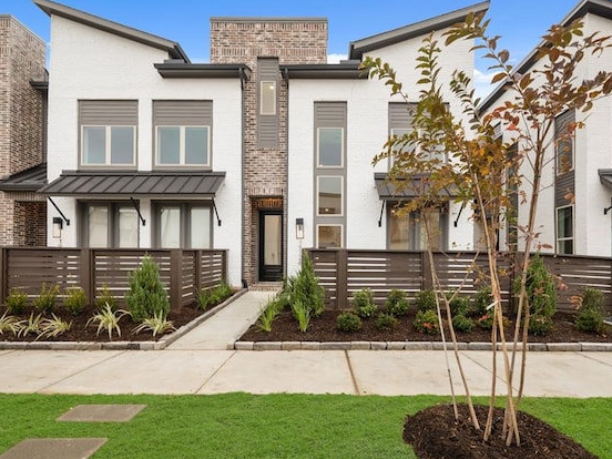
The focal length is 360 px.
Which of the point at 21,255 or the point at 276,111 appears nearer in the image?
the point at 21,255

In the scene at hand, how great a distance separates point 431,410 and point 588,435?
122cm

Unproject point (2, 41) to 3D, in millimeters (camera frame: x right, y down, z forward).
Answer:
(-9304, -5784, 11614)

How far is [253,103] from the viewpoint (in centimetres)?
1154

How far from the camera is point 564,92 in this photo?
6.92 feet

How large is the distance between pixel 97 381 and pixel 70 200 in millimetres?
8727

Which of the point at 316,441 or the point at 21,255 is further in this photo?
the point at 21,255

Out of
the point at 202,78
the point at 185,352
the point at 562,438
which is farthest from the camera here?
the point at 202,78

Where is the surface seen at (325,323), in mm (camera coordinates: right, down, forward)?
(365, 1720, 6590)

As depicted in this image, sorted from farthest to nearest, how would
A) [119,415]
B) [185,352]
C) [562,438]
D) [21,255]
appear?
[21,255] > [185,352] > [119,415] > [562,438]

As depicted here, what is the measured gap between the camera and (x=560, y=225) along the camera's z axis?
11.4 meters

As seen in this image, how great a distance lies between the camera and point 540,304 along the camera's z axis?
6.11m

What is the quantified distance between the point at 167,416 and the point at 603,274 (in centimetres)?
843

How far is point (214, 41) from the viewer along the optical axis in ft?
38.9

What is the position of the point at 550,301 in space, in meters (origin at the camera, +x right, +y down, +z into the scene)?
(4.32, 1.26, 6.13)

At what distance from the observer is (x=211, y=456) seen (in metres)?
2.63

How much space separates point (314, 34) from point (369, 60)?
10.3 metres

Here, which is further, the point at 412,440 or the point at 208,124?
the point at 208,124

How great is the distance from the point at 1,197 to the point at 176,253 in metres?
7.74

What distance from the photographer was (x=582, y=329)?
5.98 meters

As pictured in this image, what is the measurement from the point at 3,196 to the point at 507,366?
1411 centimetres

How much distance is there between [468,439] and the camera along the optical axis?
2492 mm

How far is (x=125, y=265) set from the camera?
769 cm
